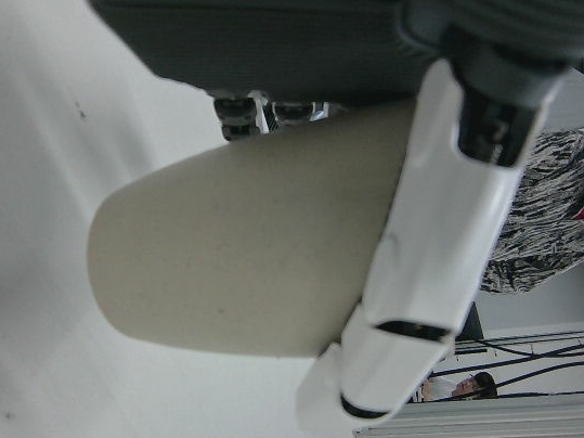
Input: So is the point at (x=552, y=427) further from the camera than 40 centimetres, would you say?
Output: Yep
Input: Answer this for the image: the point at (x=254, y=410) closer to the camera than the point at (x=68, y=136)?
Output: Nope
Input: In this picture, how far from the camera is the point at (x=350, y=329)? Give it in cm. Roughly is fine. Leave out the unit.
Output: 10
